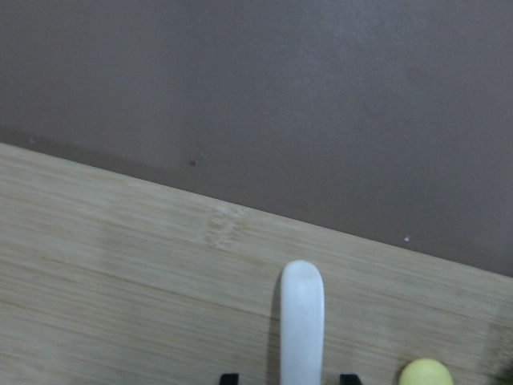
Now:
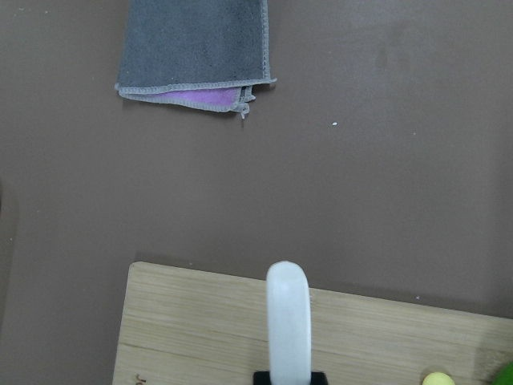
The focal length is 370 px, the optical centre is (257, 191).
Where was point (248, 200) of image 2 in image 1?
[149, 43]
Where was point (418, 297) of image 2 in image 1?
[407, 239]
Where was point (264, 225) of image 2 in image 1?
[172, 91]
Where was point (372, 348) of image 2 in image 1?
[327, 312]
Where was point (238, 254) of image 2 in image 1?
[120, 135]
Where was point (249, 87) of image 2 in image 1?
out of view
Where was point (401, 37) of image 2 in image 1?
out of view
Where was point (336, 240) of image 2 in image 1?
[292, 131]
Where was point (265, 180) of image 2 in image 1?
[185, 12]
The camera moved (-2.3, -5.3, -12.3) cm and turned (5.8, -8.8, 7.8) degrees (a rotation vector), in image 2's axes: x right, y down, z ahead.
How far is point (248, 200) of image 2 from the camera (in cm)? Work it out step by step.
Match in image 1: (149, 43)
Lens distortion: small
Corrected for the turn = (149, 43) rotated by (-5.8, 8.8, -7.8) degrees = (196, 100)
Shift in y = 100 − 200 = -100 px
Pixels from centre = 100 − 191 = -91 px
Depth = (focal length × move down − pixels from centre × move ahead) / shift = (370 × (-5.3) − (-91) × (-12.3)) / (-100) = (-1961 − 1119.3) / (-100) = -3080.3 / (-100) = 30.8 cm
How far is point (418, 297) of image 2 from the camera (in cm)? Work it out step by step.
Match in image 1: (407, 239)
Lens distortion: small
Corrected for the turn = (407, 239) rotated by (-5.8, 8.8, -7.8) degrees = (490, 256)
Shift in x = 490 − 418 = 72 px
Pixels from centre = 490 − 257 = 233 px
Depth = (focal length × move right − pixels from centre × move ahead) / shift = (370 × (-2.3) − 233 × (-12.3)) / 72 = (-851 − (-2865.9)) / 72 = 2014.9 / 72 = 28.0 cm
